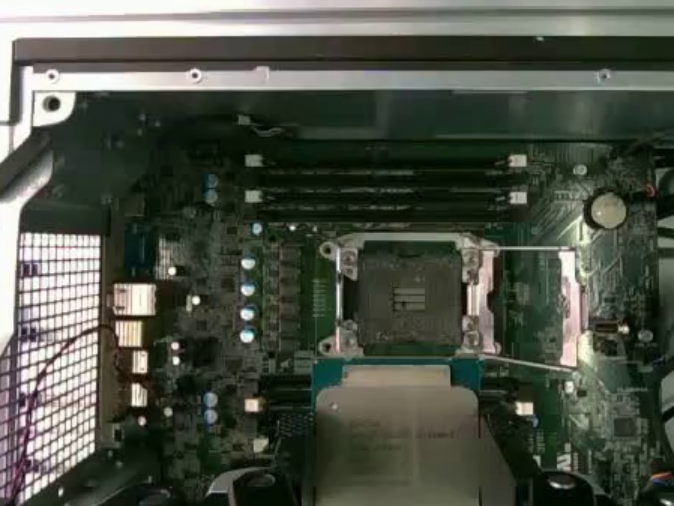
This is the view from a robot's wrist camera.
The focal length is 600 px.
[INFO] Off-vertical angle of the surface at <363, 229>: 88 degrees
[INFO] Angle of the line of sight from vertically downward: 3 degrees
